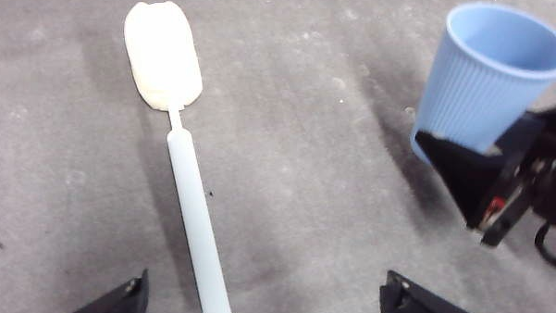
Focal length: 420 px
Which half of the photo should I crop off to remove the cup, right or left?

right

If the robot shifts sideways to the camera's right, does it go away from or toward the cup?

toward

